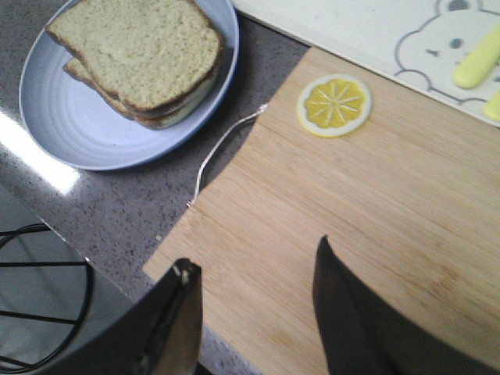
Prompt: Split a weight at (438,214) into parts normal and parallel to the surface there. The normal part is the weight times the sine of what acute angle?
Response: 89 degrees.

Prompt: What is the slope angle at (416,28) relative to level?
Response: 1 degree.

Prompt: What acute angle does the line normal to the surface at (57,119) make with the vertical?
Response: 27 degrees.

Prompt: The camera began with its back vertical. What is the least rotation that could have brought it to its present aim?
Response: 68 degrees.

